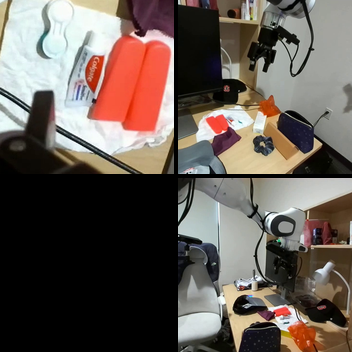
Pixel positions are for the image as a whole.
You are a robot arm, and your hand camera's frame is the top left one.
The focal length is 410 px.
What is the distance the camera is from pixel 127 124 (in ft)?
1.686

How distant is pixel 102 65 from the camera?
466 mm

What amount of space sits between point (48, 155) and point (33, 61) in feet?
1.150

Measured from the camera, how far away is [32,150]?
0.116 m

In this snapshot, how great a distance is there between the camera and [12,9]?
1.381 feet

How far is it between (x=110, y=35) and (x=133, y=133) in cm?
14.0

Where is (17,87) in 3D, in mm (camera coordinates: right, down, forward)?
(-79, 1, 463)

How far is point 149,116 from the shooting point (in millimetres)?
513

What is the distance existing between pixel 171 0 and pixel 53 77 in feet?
0.527

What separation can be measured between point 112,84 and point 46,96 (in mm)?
333

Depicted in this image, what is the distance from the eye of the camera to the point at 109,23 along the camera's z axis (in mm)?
463

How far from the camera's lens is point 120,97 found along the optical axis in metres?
0.490

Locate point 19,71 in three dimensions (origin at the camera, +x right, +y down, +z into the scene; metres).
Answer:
(-0.075, -0.018, 0.456)

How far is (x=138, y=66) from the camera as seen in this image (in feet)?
1.579

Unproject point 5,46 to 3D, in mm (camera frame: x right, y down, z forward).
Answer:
(-87, -44, 437)

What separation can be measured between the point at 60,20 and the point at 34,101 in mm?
298

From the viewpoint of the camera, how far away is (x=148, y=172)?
22.74 inches
